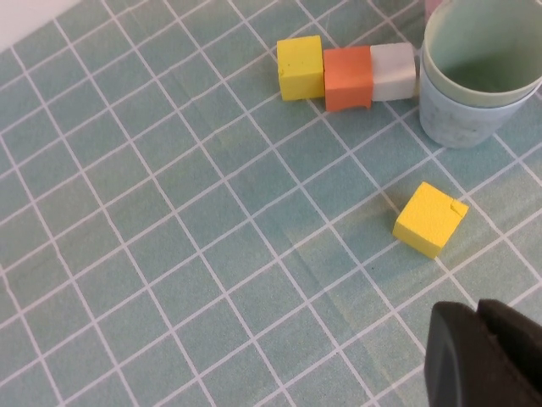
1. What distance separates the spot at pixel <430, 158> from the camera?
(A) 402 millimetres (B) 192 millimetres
A
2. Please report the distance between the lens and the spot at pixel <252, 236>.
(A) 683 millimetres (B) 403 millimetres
B
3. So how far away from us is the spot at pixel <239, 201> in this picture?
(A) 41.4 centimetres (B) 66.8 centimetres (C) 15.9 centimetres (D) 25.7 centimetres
A
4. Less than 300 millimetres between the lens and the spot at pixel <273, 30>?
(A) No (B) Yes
A
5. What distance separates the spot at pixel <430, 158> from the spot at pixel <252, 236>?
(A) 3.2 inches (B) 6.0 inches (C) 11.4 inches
B
